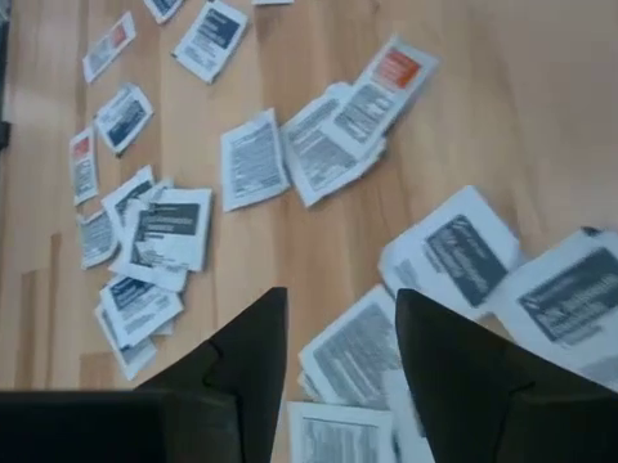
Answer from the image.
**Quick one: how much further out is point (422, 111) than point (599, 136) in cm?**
3.8 cm

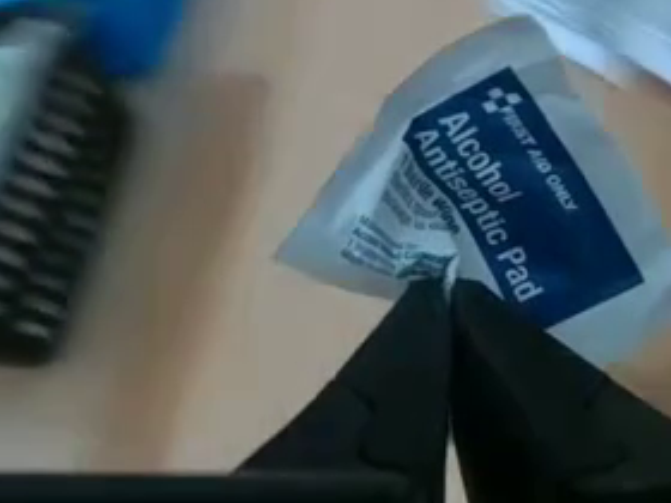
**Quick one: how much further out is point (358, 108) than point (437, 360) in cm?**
14.6 cm

